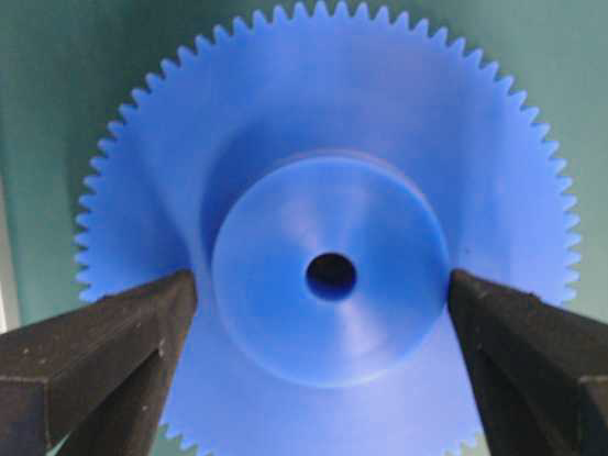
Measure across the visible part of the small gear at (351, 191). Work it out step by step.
Actual size ≈ 11.5 cm
Opposite edges: (182, 445), (450, 45)
Size in pixels = √((450 − 182)² + (445 − 45)²) = 481 px
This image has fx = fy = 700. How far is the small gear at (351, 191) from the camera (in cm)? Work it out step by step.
Depth = focal length × actual size / size in pixels = 700 × 11.5 / 481 = 16.7 cm
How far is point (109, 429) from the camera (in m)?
0.13
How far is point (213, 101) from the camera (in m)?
0.15
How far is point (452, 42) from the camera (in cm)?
16.6
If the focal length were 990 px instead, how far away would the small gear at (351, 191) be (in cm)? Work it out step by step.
Depth = focal length × actual size / size in pixels = 990 × 11.5 / 481 = 23.7 cm
